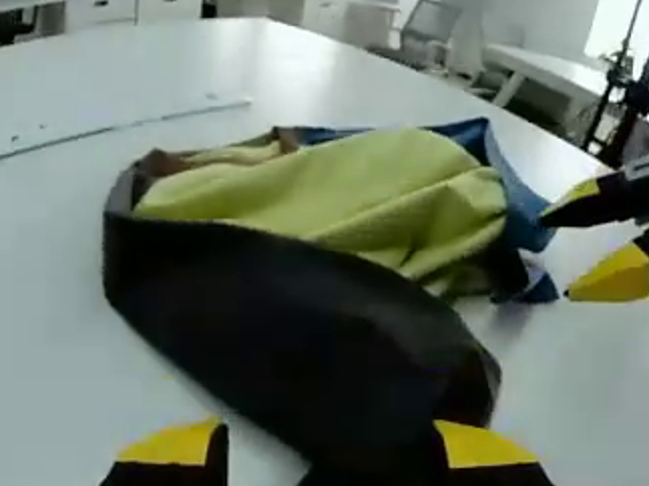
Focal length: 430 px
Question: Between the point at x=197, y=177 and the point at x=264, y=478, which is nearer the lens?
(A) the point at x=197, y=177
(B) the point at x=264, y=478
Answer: B

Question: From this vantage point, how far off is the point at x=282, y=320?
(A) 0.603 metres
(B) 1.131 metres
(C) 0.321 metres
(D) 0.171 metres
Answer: D

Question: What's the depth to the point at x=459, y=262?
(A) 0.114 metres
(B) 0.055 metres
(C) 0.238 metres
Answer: C

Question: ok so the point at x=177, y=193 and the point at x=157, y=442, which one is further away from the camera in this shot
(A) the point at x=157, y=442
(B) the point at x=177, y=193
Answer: B

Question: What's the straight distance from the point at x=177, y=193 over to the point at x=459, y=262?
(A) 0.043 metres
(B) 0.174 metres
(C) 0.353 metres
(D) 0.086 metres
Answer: B

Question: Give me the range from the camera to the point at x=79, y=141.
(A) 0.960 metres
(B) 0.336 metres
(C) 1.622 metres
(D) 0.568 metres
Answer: B

